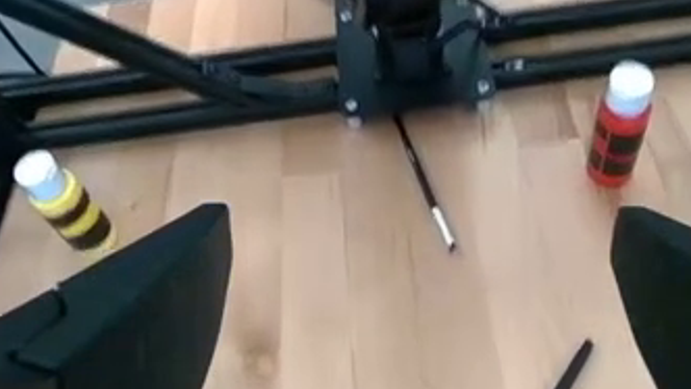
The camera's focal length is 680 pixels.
Determine whether the spot at pixel (42,246) is located at a distance greater than 100 centimetres from the camera.
no
When you look at this picture and think about how far things are from the camera, which would you say is nearer, the spot at pixel (132,358) or the spot at pixel (19,258)?
the spot at pixel (132,358)
Check whether the distance from the camera to the spot at pixel (402,194) is below 30 centimetres.
no
How far does the spot at pixel (594,40) sit from the spot at pixel (396,53)? A rough figure will do.
approximately 18 centimetres
camera to the spot at pixel (292,346) distance pls
A rough figure will do.
approximately 47 centimetres
How far off is the spot at pixel (396,53) from whoever took this picture? A rough figure will do.
approximately 52 centimetres
